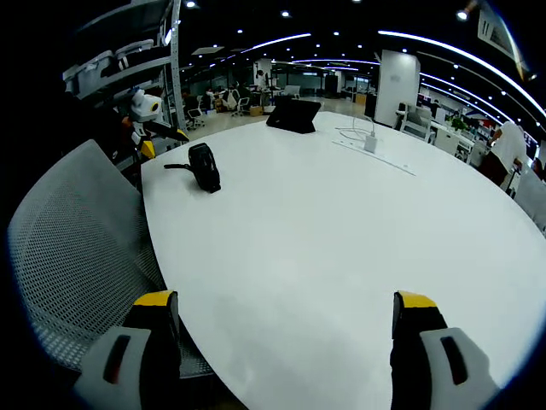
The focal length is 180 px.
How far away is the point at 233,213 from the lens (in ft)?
0.983

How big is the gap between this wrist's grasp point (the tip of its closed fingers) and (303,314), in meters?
0.070

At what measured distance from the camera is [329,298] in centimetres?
18.3

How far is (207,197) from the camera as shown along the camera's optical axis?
337mm

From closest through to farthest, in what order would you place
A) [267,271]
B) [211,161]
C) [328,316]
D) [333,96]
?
1. [328,316]
2. [267,271]
3. [211,161]
4. [333,96]

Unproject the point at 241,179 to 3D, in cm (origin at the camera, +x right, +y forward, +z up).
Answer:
(-8.4, 38.4, 6.5)

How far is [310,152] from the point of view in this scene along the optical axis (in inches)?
19.60

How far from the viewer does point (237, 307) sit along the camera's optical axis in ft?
0.578

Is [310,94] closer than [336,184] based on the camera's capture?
No

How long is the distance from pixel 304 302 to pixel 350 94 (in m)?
6.896

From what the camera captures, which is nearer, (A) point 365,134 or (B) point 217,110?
(A) point 365,134

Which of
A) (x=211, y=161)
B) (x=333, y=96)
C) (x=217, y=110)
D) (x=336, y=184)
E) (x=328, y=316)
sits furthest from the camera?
(x=333, y=96)

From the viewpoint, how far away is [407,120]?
6.952ft

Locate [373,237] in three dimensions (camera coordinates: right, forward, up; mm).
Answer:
(143, 249, -43)

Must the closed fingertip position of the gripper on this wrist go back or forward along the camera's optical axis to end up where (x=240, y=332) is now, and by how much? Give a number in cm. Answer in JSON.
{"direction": "forward", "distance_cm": 2.8}

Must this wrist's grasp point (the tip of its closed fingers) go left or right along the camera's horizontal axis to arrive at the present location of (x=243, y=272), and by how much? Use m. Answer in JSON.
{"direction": "left", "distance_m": 0.049}

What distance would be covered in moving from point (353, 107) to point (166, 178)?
5.960 meters

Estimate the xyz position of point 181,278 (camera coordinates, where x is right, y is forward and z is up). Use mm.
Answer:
(-129, 201, -90)

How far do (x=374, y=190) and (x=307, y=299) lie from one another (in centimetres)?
27.7

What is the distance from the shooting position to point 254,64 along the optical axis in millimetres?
4786

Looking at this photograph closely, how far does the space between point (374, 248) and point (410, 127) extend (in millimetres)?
3005

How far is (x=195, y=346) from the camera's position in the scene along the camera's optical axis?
0.135 meters

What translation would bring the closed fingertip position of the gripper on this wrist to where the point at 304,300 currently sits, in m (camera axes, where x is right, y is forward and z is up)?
(0.024, 0.058, -0.039)

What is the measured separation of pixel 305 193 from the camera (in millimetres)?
340

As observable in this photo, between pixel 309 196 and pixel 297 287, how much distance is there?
7.20 inches

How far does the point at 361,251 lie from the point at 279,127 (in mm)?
639

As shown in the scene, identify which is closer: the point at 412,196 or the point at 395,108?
the point at 412,196
